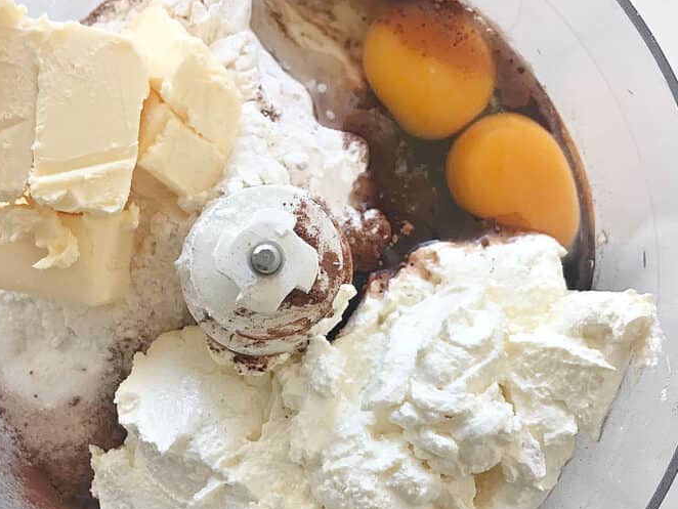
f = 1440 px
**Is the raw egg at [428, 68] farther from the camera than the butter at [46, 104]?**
Yes.

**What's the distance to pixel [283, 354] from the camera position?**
39.5 cm.

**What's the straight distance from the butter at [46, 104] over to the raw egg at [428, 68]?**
12.4 cm.

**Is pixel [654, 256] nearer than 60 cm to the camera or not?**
Yes.

